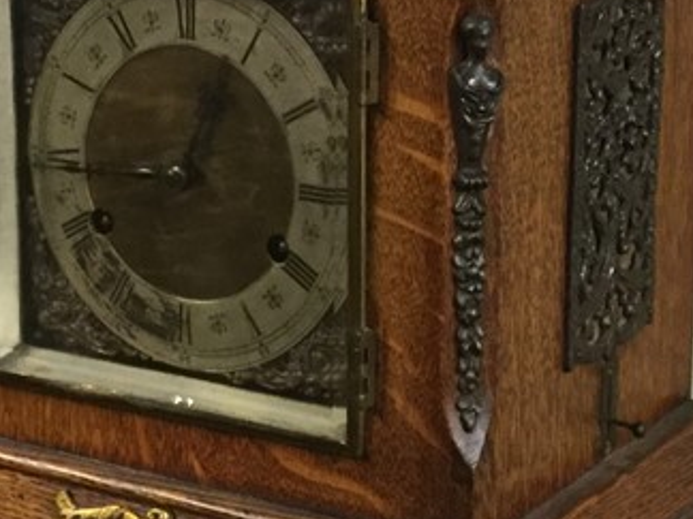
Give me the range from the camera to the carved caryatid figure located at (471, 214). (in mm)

Depth: 974 mm.

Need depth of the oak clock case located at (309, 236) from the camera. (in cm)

The depth is 101.3 cm.

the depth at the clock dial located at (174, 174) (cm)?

Looks like 103.1 cm.

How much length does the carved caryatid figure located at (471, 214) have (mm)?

That's around 142 mm.

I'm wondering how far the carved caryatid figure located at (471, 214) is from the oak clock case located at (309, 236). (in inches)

My estimate is 2.5 in.

